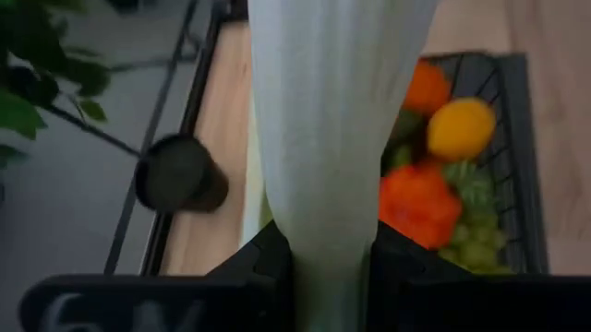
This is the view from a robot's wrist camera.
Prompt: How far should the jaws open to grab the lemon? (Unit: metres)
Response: Roughly 0.061 metres.

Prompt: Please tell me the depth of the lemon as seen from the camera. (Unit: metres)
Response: Its depth is about 0.280 metres.

